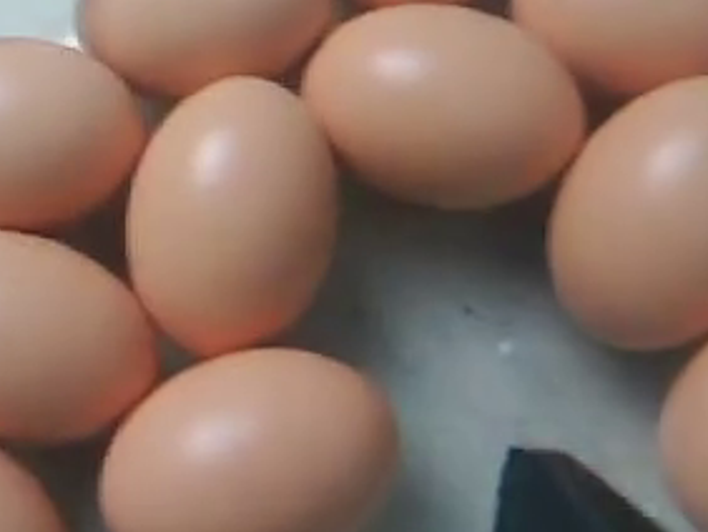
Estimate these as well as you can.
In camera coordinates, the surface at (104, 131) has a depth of 25 centimetres.
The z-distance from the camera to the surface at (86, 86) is 24 centimetres.
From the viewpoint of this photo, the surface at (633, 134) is 25 centimetres away.
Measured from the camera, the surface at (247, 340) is 24 centimetres away.
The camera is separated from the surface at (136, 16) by 25 centimetres.
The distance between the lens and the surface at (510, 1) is 27 centimetres.
